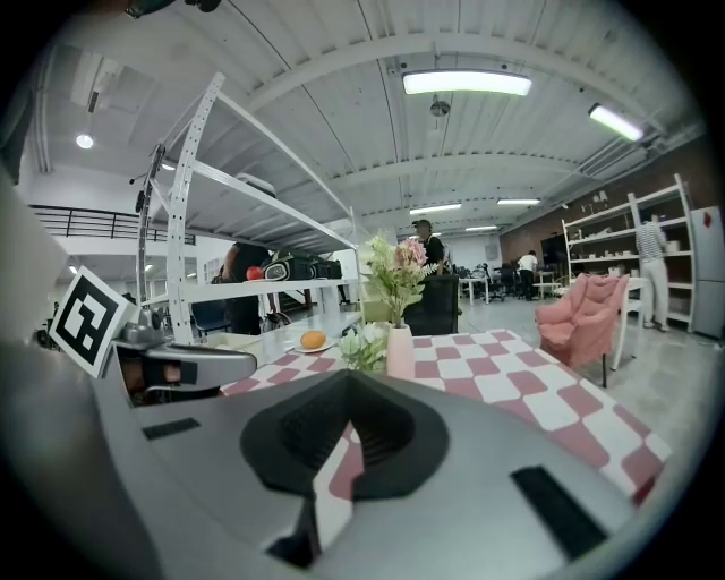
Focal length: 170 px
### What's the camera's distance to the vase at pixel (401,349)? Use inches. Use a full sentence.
The distance from the camera to the vase at pixel (401,349) is 12.2 in.

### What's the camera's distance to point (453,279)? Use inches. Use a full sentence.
The distance from the camera to point (453,279) is 48.5 in.

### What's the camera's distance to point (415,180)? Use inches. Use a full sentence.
The distance from the camera to point (415,180) is 115.8 in.

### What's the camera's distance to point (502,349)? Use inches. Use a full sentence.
The distance from the camera to point (502,349) is 14.5 in.

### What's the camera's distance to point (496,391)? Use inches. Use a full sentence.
The distance from the camera to point (496,391) is 9.1 in.

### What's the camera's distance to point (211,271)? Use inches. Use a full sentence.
The distance from the camera to point (211,271) is 178.9 in.

